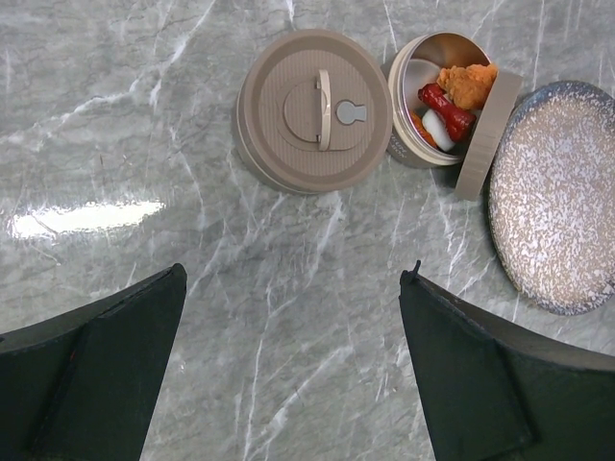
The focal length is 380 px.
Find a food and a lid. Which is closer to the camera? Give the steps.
Food: pixel (468, 84), depth ≈ 33.2 cm
Lid: pixel (314, 112), depth ≈ 27.0 cm
Comparison: 27.0 < 33.2
Answer: lid
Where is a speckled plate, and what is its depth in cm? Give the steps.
Position in the image: (552, 192)
Endpoints: (552, 84), (552, 311)
Size in the image = 311 - 84 = 227 px
Real size ≈ 25.8 cm
Depth = focal length * real size / size in the image = 380 * 25.8 / 227 = 43.2 cm
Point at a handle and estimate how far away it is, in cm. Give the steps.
Position in the image: (323, 84)
Endpoints: (323, 69), (324, 150)
Size in the image = sqrt((324 - 323)^2 + (150 - 69)^2) = 81 px
Real size ≈ 5.2 cm
Depth = focal length * real size / size in the image = 380 * 5.2 / 81 = 24.4 cm
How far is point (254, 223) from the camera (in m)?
0.324
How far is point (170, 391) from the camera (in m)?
0.303
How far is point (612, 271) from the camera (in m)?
0.473
